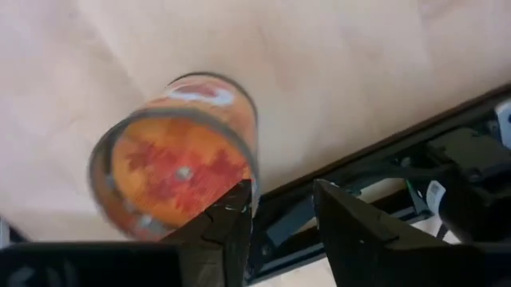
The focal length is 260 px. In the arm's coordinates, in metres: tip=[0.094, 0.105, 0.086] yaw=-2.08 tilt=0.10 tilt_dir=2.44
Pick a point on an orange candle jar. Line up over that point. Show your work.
Orange candle jar: at (174, 155)
Where the gripper would land: (274, 113)
Offset right in the picture ≈ -0.053 m
Offset up in the picture ≈ 0.003 m
Picture right, in the arm's axes = (cos(yaw), sin(yaw)) = (cos(-2.08), sin(-2.08)) = (-0.487, -0.873)
Picture up, in the arm's axes = (-sin(yaw), cos(yaw)) = (0.873, -0.487)
Move = offset right · picture right + offset up · picture up = -0.053 · (-0.487, -0.873) + 0.003 · (0.873, -0.487) = (0.028, 0.045) m
Target = tip + move = (0.094, 0.105) + (0.028, 0.045) = (0.122, 0.150) m
Length of the move = √(0.028² + 0.045²) = 0.053 m
Lined up before moving (within 0.02 m)? 0.053 ≥ 0.02, so no
